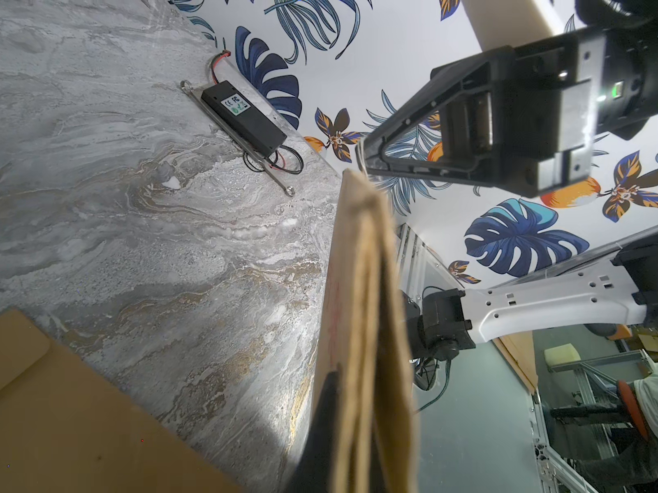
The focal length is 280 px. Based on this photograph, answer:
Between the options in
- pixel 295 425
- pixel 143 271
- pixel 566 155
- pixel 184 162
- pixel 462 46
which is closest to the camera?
pixel 566 155

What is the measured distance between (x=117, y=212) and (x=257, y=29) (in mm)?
475

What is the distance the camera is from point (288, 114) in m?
0.667

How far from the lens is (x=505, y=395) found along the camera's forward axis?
2.181 feet

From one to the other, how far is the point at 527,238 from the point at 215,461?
0.690 m

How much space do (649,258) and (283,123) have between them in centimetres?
61.3

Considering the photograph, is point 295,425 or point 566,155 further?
point 295,425

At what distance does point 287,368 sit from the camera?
37.5cm

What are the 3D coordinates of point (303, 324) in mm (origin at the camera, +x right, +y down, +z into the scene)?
(-36, 106, 415)

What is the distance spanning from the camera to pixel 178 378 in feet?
0.989

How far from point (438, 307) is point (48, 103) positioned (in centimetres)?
56.8

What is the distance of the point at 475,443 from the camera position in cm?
52.9

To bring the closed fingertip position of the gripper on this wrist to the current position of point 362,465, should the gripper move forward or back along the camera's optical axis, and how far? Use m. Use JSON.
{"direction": "back", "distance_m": 0.037}

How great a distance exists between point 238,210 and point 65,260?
0.195m

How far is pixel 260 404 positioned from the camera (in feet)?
1.108

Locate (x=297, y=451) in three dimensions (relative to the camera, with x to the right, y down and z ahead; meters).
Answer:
(-0.036, 0.226, 0.341)

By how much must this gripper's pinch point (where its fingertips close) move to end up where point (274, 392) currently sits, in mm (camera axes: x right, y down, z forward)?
(-73, 121, 256)

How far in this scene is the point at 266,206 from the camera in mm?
465

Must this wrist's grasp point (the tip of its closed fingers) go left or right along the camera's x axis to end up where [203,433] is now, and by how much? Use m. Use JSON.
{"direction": "left", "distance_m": 0.132}

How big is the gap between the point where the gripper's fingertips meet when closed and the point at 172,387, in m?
0.270

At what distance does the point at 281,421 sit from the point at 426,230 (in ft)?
1.756

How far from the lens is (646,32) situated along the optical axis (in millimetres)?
140

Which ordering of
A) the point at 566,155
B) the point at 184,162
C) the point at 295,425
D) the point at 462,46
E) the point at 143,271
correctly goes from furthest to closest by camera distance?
the point at 462,46, the point at 184,162, the point at 295,425, the point at 143,271, the point at 566,155

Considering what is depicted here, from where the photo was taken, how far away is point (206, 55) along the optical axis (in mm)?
530

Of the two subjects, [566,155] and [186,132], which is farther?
[186,132]

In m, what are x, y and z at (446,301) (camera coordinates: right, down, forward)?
(0.193, 0.083, 0.441)

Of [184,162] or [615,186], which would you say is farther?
[615,186]
